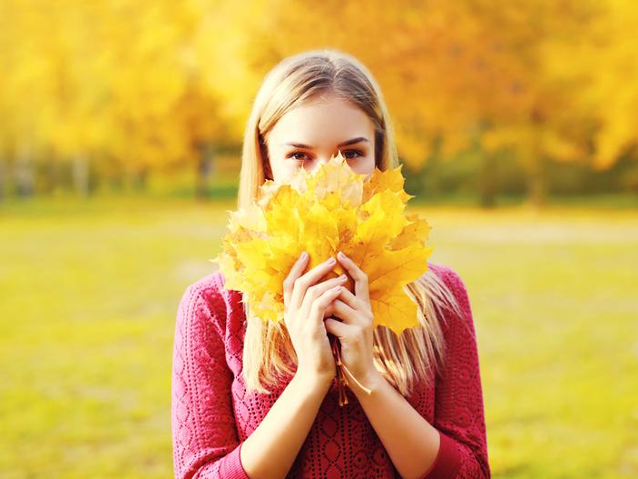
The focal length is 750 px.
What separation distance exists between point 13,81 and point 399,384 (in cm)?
3251

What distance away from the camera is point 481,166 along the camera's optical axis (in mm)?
32421

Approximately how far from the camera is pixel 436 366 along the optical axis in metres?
2.29

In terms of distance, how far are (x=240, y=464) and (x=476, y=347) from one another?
0.83 meters

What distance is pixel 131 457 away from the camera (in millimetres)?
5927

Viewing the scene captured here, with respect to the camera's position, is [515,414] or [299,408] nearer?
[299,408]

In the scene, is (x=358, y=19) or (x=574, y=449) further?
(x=358, y=19)

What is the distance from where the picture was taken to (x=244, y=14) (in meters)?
21.3

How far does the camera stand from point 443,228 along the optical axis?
73.2 feet

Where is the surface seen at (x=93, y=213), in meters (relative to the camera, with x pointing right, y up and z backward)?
(-8.94, 1.05, -30.02)

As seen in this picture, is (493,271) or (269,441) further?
(493,271)

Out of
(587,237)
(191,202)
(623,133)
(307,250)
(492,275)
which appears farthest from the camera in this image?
(191,202)

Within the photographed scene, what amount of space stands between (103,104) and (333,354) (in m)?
32.0

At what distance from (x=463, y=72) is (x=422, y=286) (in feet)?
74.4

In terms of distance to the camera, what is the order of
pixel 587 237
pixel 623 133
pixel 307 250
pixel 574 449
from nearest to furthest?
pixel 307 250 → pixel 574 449 → pixel 587 237 → pixel 623 133

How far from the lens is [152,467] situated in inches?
226

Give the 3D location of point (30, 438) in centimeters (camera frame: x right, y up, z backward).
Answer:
(-243, -167, -637)

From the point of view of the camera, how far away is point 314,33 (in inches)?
796

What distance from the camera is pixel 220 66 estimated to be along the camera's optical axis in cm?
2301

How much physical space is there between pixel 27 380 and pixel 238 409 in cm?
658

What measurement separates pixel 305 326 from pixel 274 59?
19.3m

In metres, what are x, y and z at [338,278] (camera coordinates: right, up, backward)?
(0.05, -0.10, -1.84)

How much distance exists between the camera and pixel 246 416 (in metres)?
2.15
